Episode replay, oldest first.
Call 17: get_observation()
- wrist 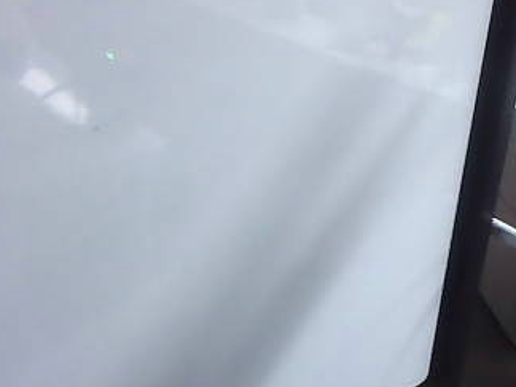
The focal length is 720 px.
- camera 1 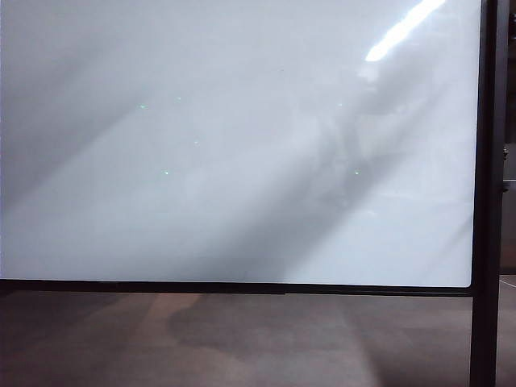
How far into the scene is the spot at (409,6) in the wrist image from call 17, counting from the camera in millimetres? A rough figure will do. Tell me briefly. Roughly 483 mm.
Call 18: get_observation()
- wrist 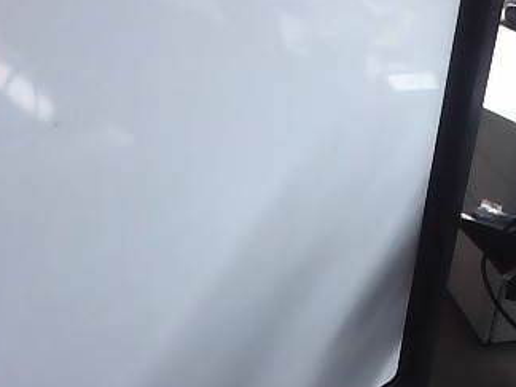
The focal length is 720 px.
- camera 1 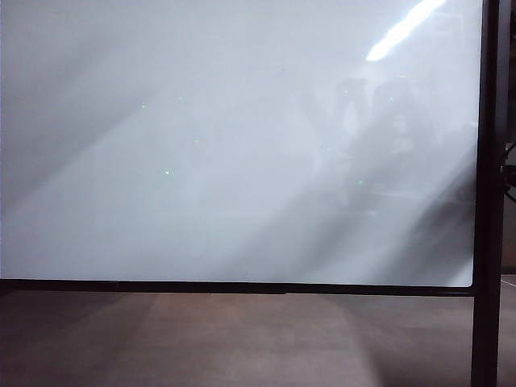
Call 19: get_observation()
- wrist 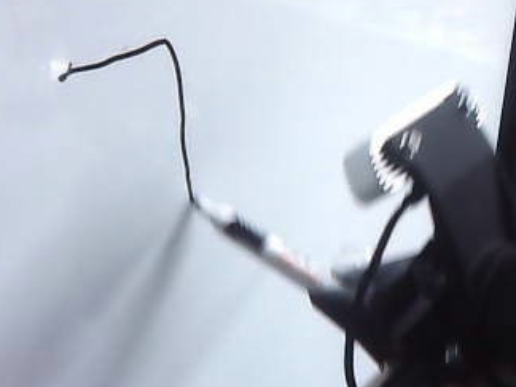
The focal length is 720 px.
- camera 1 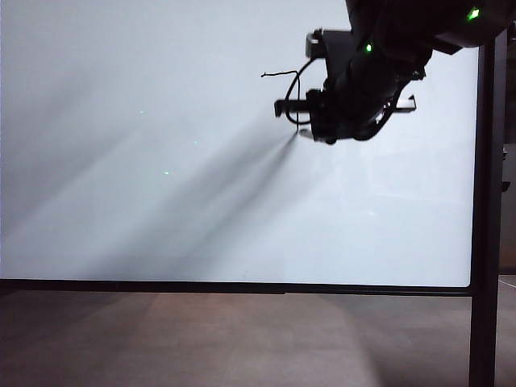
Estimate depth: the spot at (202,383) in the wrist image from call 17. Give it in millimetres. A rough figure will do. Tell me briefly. 513 mm or so.
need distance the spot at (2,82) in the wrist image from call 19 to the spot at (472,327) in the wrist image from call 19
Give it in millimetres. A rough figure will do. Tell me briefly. That's roughly 238 mm.
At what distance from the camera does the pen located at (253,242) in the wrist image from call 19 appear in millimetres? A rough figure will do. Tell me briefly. It's roughly 411 mm from the lens.
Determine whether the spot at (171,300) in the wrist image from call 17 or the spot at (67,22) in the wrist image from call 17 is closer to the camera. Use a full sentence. That would be the spot at (67,22) in the wrist image from call 17.
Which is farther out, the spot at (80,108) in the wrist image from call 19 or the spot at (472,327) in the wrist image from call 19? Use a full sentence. The spot at (80,108) in the wrist image from call 19 is deeper.
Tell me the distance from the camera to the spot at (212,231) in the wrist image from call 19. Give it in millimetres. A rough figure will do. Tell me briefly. I'd say 456 mm.
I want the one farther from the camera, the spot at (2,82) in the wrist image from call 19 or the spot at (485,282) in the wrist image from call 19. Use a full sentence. The spot at (2,82) in the wrist image from call 19 is further away.
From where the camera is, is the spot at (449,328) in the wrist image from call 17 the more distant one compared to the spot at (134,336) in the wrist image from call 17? Yes
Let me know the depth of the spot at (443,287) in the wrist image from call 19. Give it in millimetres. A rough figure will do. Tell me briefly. It's about 304 mm away.
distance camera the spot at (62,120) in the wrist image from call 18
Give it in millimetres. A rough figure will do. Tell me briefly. It's 382 mm away.
